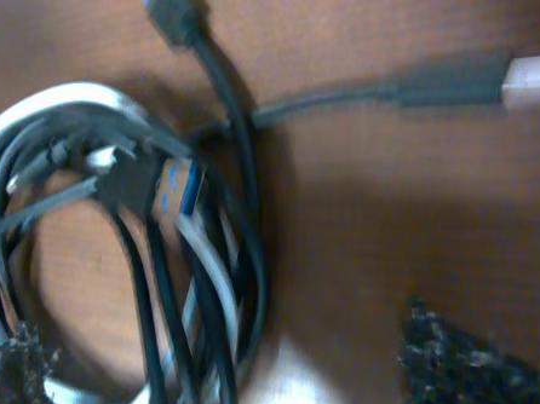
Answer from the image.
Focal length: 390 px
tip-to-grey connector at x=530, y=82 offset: right by 7.3cm, up by 6.2cm, forward by 2.3cm
